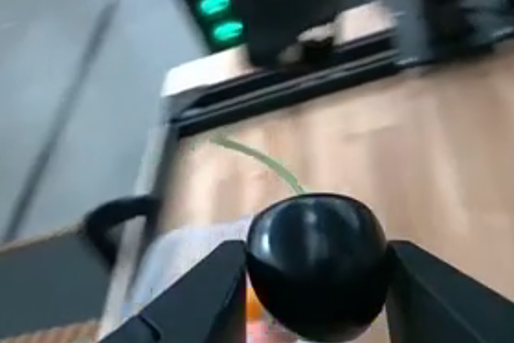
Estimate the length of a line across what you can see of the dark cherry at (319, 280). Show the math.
Actual size ≈ 2.4 cm
Edges: (319, 195), (319, 342)
Apparent size = 342 - 195 = 147 px
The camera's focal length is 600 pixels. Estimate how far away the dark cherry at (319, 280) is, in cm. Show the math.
Distance from the camera = focal length · actual size / apparent size = 600 · 2.4 / 147 = 9.8 cm
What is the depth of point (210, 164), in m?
0.726
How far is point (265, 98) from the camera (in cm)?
75.7
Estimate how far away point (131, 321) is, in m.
0.072
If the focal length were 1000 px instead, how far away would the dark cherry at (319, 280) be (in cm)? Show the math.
Distance from the camera = focal length · actual size / apparent size = 1000 · 2.4 / 147 = 16.3 cm
